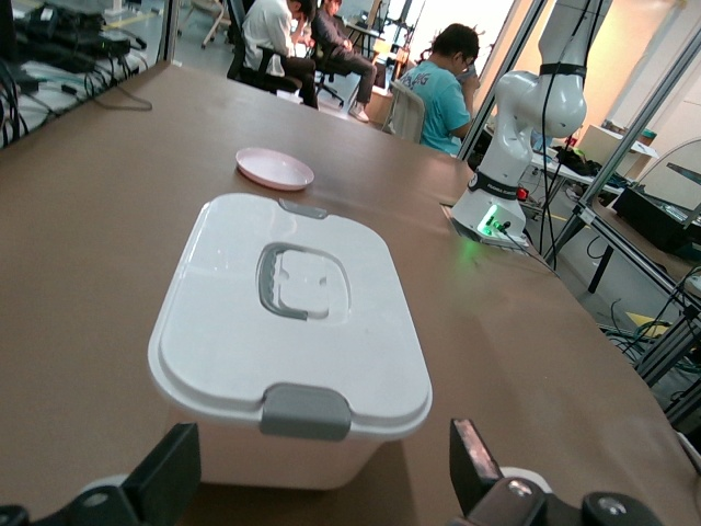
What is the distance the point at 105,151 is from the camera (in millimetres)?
813

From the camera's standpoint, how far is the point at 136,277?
56.8 cm

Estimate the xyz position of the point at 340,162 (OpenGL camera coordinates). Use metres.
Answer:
(-0.041, 0.303, -1.223)

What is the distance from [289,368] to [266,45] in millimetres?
3264

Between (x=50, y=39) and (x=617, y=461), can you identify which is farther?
(x=50, y=39)

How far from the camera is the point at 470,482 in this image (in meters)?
0.12

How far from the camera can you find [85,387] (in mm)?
423

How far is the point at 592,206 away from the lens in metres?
1.91

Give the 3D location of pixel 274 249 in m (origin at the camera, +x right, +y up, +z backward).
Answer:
(-0.086, 0.020, -0.457)

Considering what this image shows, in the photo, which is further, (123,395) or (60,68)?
(60,68)

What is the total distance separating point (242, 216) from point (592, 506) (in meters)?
0.45

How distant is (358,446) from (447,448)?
0.22 m

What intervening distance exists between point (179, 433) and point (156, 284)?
480 mm

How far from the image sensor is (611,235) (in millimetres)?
1705

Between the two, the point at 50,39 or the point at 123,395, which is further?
the point at 50,39

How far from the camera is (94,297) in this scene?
51.7cm

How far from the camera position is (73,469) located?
1.184 ft
